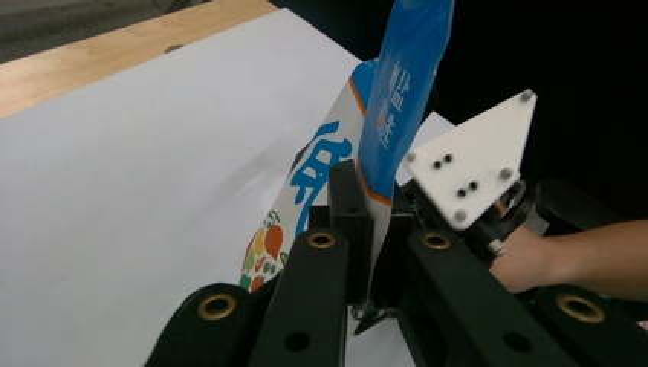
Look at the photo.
The point at x=447, y=259 has a depth from the camera of 2.7 inches.
The photo places the plate seen at x=473, y=173 at a depth of 7.1 inches.
The nearer to the camera, of the point at x=616, y=219 and the point at x=193, y=146, is the point at x=193, y=146.
In the comparison between the point at x=25, y=100 and the point at x=298, y=74, the closer to the camera is the point at x=25, y=100.
The point at x=297, y=78 has a depth from the camera of 19.4 inches.
The camera is separated from the point at x=300, y=22 by 23.3 inches.
